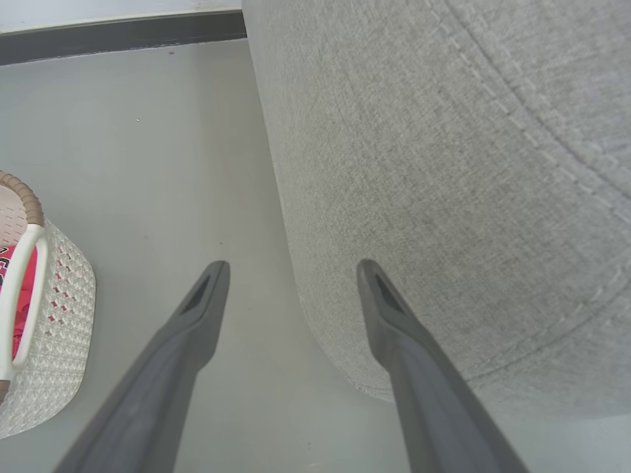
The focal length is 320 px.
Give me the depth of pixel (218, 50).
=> Close to 0.550 m.
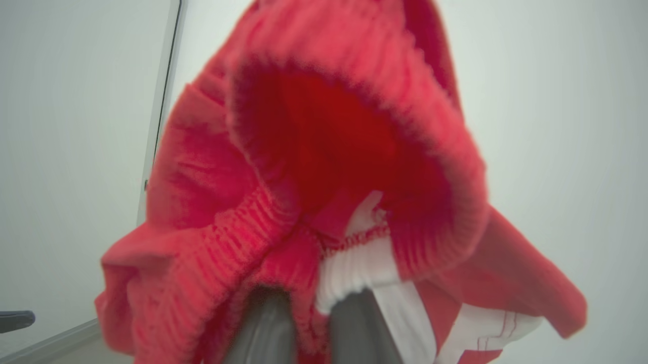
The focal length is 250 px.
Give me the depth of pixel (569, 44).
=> Close to 0.421 m.
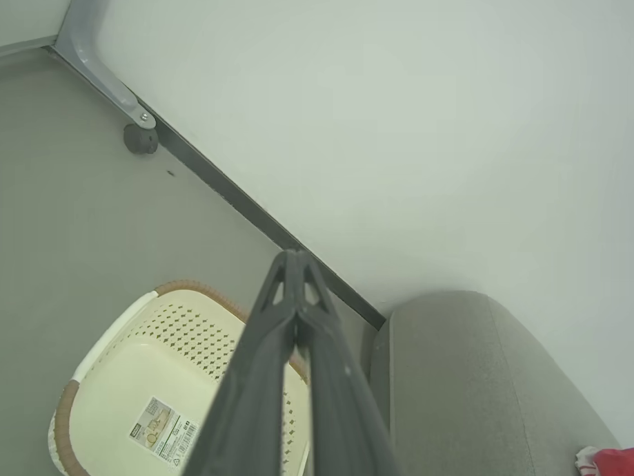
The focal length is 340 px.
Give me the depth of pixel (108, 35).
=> Close to 0.566 m.
